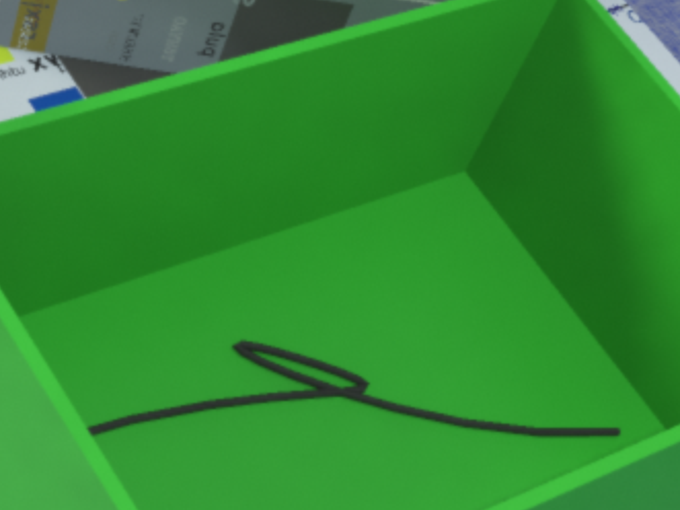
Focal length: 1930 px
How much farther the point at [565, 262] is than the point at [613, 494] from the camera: 177 millimetres.
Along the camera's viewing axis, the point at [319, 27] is 845 millimetres out.
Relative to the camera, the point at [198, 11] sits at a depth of 831 millimetres.
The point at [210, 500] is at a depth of 719 millimetres.
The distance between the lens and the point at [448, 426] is 777 millimetres.
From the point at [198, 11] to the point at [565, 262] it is 190 millimetres.
